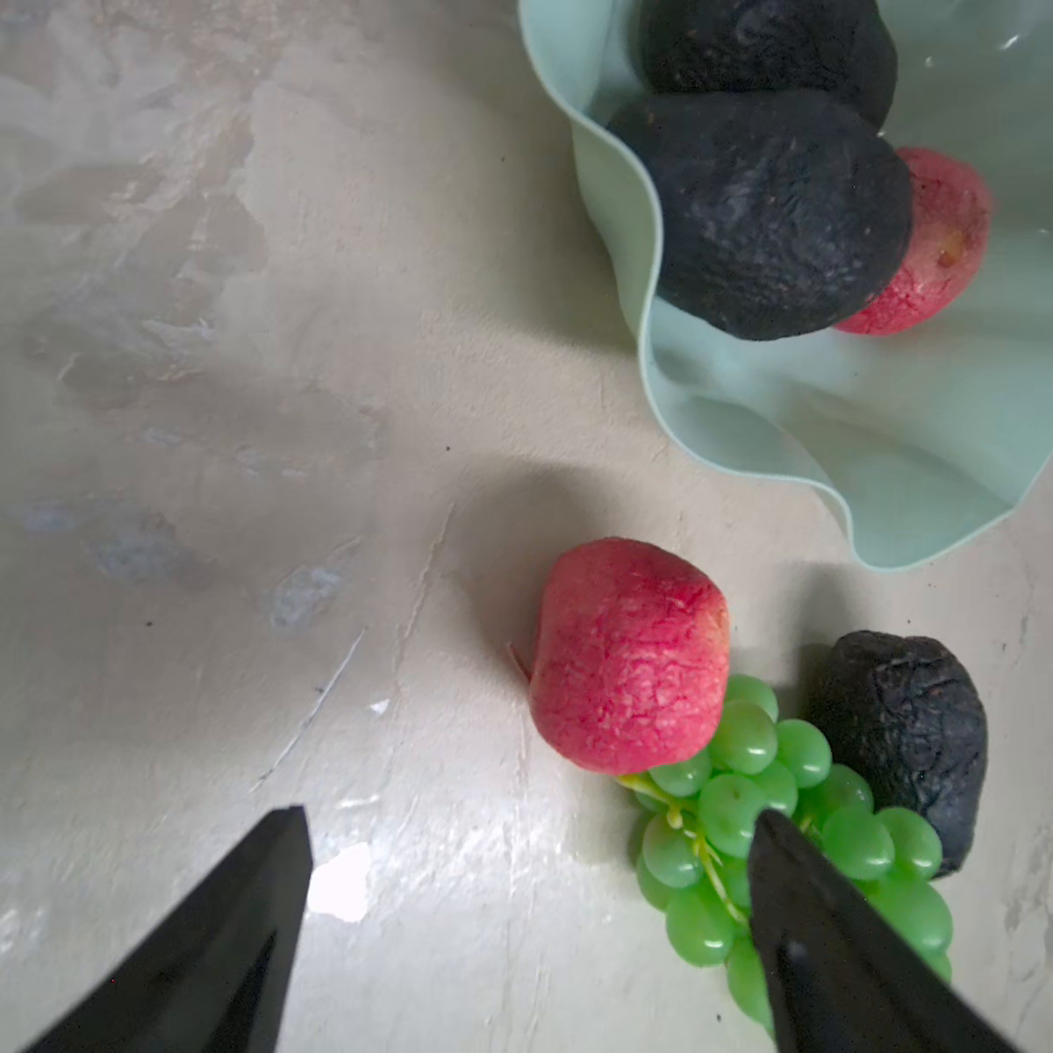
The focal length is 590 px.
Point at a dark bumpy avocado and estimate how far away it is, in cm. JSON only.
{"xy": [782, 184], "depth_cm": 15.2}
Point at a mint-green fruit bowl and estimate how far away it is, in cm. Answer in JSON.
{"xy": [922, 422], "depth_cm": 21.4}
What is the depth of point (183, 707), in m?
0.137
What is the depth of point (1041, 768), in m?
0.300
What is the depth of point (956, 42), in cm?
21.2
